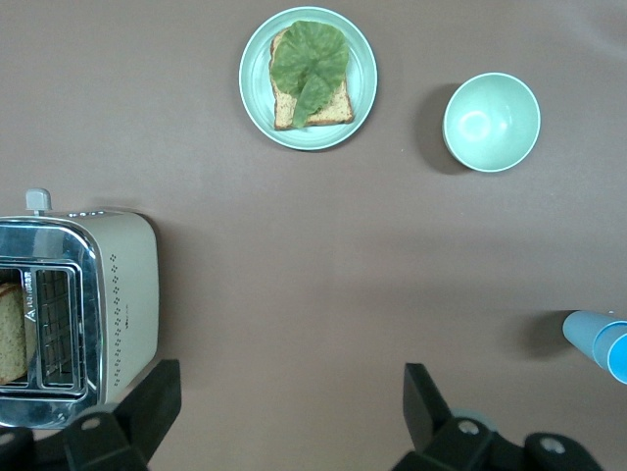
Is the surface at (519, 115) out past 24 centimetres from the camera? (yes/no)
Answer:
Yes
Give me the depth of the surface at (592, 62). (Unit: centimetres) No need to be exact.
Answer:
57 centimetres
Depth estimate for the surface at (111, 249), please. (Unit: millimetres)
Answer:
454 millimetres
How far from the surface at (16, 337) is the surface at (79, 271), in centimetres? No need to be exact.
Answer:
11 centimetres
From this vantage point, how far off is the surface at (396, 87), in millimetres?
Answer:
573 millimetres
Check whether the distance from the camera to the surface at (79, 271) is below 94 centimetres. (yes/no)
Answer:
Yes
